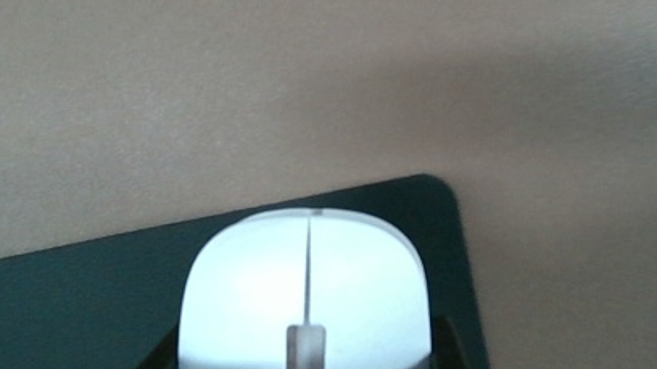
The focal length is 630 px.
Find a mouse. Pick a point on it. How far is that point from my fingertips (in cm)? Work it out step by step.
Where the fingertips would meet: at (312, 368), depth: about 16.4 cm
Mouse: at (305, 331), depth: about 13.1 cm
Forward = object depth - fingertip depth = 13.1 - 16.4 = -3.3 cm
Right of the fingertips: about 0.1 cm
Down from the fingertips: about -2.1 cm
Distance = sqrt(forward^2 + right^2 + down^2) = sqrt((-3.3)^2 + 0.1^2 + (-2.1)^2) = 3.9 cm
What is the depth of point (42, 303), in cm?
20.1
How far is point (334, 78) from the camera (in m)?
0.196
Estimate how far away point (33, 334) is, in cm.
20.1
